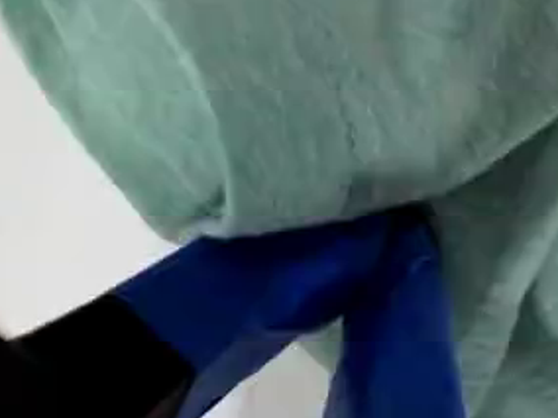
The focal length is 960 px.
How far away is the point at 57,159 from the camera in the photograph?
25.5 cm

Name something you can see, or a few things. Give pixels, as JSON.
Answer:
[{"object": "tshirt", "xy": [329, 4]}]

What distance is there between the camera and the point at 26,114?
10.15 inches

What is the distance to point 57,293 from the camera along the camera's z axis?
257mm

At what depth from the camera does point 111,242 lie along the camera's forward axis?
252 mm

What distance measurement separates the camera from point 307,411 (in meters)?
0.234
